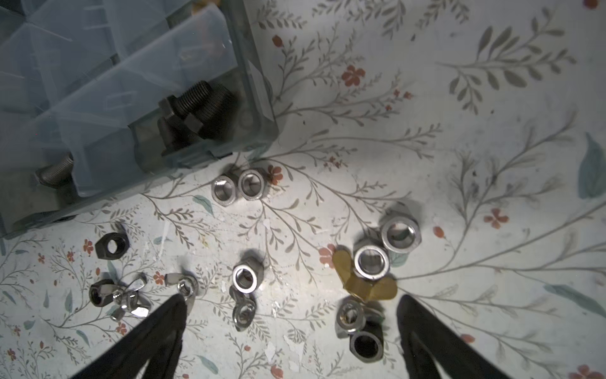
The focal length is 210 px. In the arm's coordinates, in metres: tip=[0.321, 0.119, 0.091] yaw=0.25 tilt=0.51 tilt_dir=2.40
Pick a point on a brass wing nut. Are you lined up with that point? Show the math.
Brass wing nut: at (364, 285)
Going straight down, the gripper lands at: (318, 246)
Offset right in the image ≈ 0.034 m
Offset up in the image ≈ -0.019 m
Image right, in the arm's axes = (cos(yaw), sin(yaw)) = (cos(0.25), sin(0.25)) = (0.969, 0.247)
Image up, in the arm's axes = (-sin(yaw), cos(yaw)) = (-0.247, 0.969)
Move = offset right * image right + offset up * image up = 0.034 * (0.969, 0.247) + (-0.019) * (-0.247, 0.969) = (0.038, -0.010) m
Target = tip + move = (0.321, 0.119) + (0.038, -0.010) = (0.359, 0.109) m
Distance to move = sqrt(0.038^2 + (-0.010)^2) = 0.039 m
Lined up (within 0.02 m)? 0.039 >= 0.02, so no
